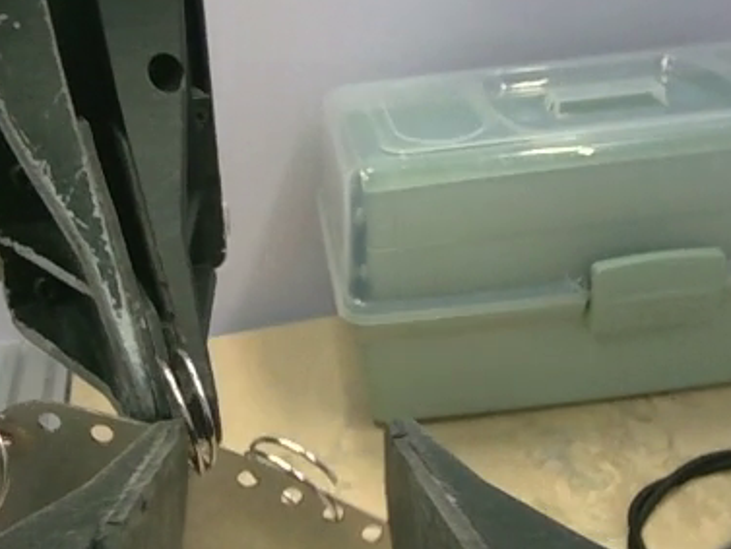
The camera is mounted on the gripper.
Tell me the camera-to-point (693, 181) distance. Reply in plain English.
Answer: Relative to the camera, point (693, 181) sits at a depth of 57.6 centimeters.
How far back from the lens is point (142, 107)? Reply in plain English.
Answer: Point (142, 107) has a depth from the camera of 18.0 centimeters.
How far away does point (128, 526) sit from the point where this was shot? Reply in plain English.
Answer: The range from the camera to point (128, 526) is 8.9 centimeters.
